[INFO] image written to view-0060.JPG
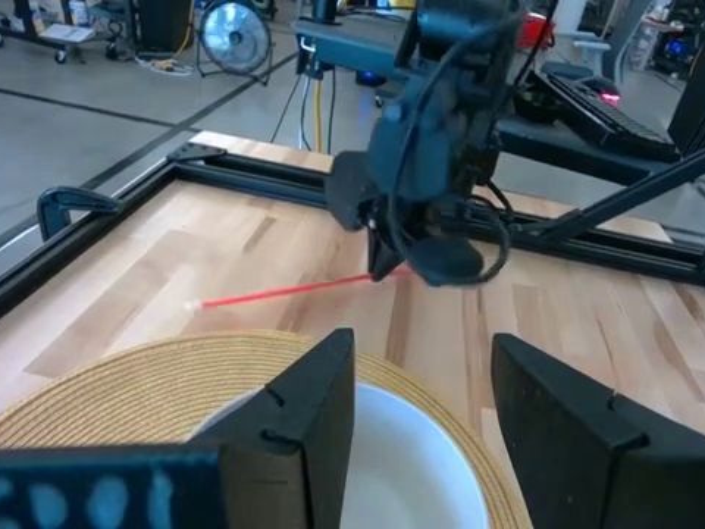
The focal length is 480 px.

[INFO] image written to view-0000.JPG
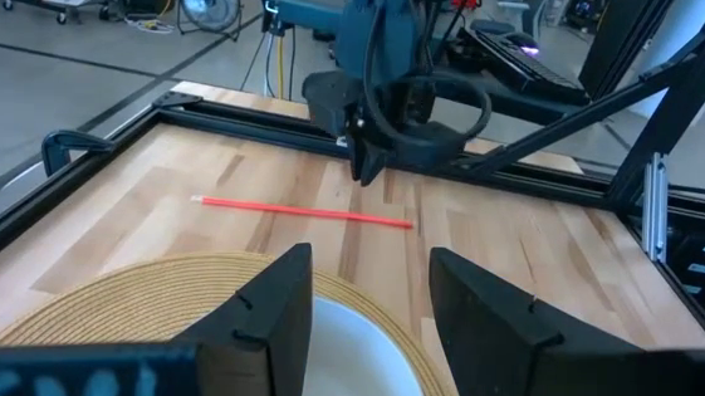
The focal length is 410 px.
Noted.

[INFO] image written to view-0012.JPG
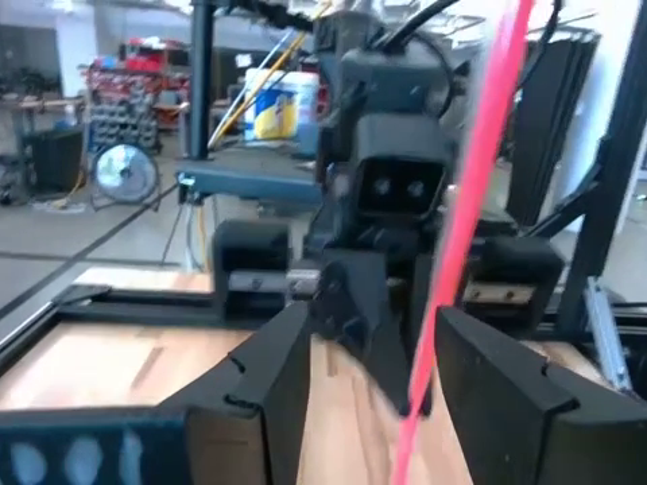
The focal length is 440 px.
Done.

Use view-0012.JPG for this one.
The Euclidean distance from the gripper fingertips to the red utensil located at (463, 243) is 3.7 cm.
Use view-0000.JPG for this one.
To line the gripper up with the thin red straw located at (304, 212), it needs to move 5.4 cm left.
